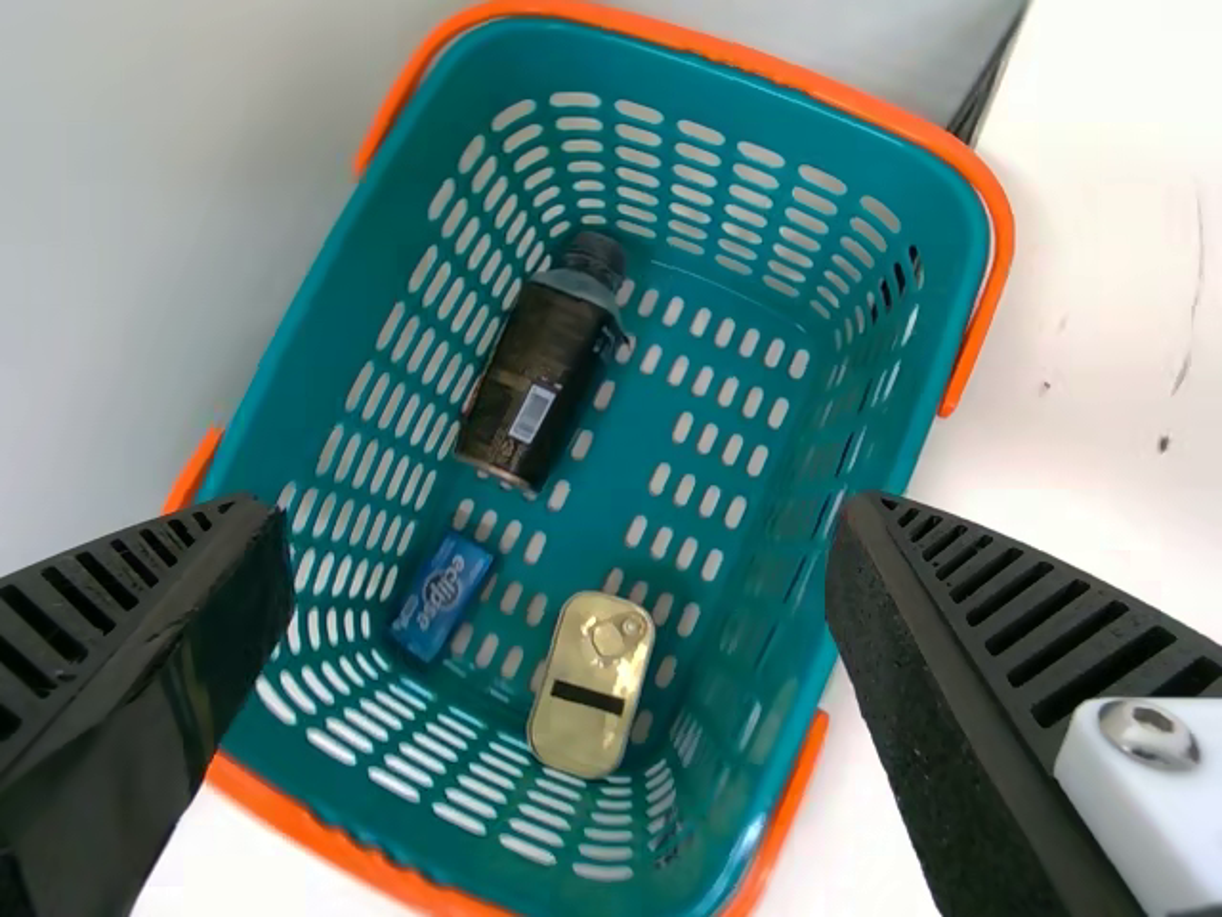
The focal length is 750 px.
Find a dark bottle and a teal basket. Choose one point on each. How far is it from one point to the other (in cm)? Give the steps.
Dark bottle: pixel (543, 381), depth ≈ 43.9 cm
Teal basket: pixel (705, 52), depth ≈ 33.8 cm
Difference across the image ≈ 16.4 cm
Depth difference = 43.9 − 33.8 = 10.1 cm
Straight-line distance = √(difference across the image² + depth difference²) = √(16.4² + 10.1²) = 19.3 cm
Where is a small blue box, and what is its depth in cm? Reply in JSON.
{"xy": [440, 595], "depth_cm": 46.5}
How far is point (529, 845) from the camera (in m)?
0.33
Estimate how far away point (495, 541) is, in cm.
49.2
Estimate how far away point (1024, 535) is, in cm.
33.9
